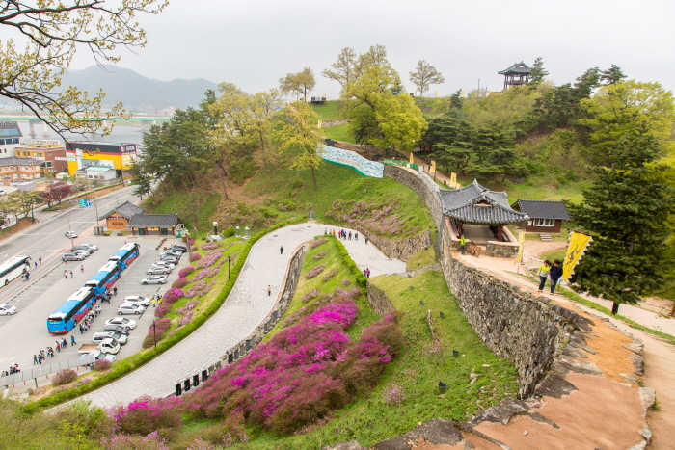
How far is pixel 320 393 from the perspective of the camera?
40.9 ft

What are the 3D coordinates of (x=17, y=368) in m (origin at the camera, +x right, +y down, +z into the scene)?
(-19.84, 8.92, 23.73)

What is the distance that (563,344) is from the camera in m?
8.96

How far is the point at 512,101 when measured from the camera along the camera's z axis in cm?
5150

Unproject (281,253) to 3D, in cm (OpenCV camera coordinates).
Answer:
(-502, 257, 3400)

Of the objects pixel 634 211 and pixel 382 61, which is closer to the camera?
pixel 634 211

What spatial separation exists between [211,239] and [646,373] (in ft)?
141

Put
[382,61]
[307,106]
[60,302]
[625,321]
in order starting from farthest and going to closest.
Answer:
[382,61] > [307,106] > [60,302] > [625,321]

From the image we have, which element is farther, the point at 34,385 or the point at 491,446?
the point at 34,385

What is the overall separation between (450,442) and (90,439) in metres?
11.4

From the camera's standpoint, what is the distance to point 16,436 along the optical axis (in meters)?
10.0

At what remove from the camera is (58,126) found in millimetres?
8867

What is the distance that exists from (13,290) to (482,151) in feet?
155

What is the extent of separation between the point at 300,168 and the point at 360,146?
879 centimetres

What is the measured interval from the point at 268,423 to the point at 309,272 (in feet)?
55.0

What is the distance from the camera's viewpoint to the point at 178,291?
3225 centimetres

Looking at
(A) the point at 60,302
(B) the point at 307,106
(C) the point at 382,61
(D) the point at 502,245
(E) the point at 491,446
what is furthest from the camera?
(C) the point at 382,61

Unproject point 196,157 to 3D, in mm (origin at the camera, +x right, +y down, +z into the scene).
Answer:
(-20086, -9597, 54375)

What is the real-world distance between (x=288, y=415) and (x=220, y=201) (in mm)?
44131

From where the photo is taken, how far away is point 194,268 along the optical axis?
122ft

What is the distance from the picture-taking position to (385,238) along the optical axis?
32281mm

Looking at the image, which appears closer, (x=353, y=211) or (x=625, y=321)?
(x=625, y=321)

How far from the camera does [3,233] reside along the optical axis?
52500 millimetres
